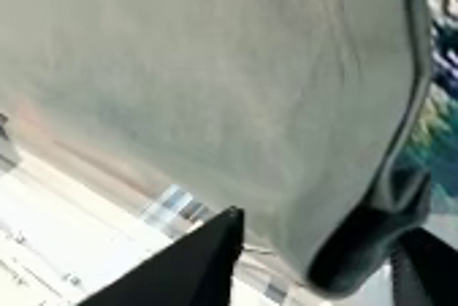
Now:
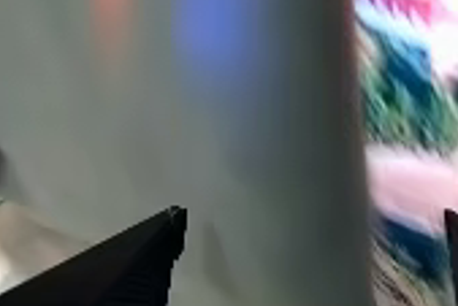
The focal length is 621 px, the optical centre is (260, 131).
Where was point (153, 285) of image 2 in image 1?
on the gripper
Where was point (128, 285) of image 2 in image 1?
on the gripper
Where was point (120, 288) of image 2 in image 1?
on the gripper
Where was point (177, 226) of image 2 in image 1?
on the gripper
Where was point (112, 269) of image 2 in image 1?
on the gripper
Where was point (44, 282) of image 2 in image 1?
on the gripper
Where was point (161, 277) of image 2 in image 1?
on the gripper
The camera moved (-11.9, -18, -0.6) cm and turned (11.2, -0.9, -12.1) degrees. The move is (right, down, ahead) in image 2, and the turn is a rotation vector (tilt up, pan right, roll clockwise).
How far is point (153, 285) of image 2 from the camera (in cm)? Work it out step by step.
Match in image 1: it moves with the camera, so can't triangulate
Depth by eye ≈ 14.5 cm
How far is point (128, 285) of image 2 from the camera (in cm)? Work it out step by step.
Match in image 1: it moves with the camera, so can't triangulate
Depth by eye ≈ 13.0 cm
